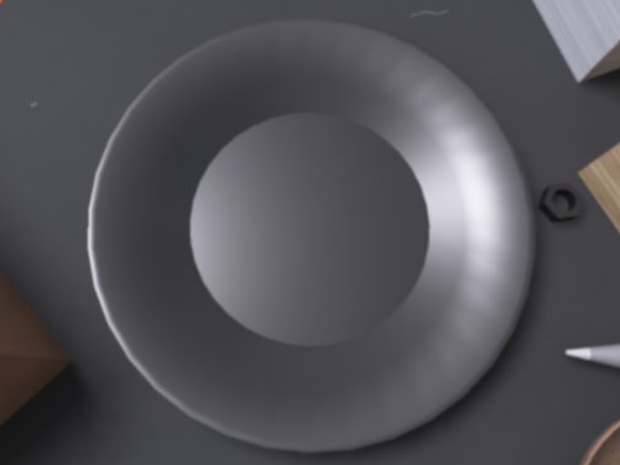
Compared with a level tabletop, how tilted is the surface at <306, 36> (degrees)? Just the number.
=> 25
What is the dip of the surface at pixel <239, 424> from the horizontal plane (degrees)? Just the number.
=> 24
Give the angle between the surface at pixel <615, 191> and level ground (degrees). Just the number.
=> 90
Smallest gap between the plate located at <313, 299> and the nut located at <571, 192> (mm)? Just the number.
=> 17
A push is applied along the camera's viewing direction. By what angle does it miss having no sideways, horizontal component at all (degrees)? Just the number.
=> 13
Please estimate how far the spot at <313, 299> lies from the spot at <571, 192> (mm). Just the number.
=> 129
